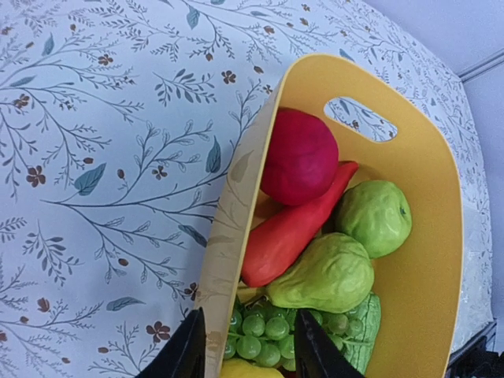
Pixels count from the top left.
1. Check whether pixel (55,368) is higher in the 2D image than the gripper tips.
nope
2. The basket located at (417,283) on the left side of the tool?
nope
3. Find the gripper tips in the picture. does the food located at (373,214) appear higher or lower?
higher
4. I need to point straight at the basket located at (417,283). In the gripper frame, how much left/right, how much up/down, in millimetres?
right by 163; down by 92
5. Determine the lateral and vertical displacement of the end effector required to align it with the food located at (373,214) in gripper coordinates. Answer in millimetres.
right by 107; down by 28
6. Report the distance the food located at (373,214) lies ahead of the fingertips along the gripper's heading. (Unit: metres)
0.122
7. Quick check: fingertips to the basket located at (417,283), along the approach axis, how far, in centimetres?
9.1
